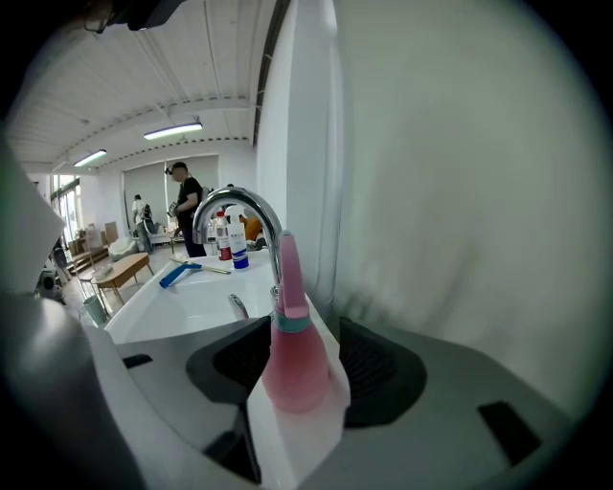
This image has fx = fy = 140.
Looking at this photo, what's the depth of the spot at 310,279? Around 55.0cm.
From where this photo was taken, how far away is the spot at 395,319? I'd estimate 29.2cm.
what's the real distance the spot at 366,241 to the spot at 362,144 27.2cm
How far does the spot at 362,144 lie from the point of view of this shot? The spot at 362,144 sits about 33.5cm away.
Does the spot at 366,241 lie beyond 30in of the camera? Nope.
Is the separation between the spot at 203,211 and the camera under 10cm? Nope.
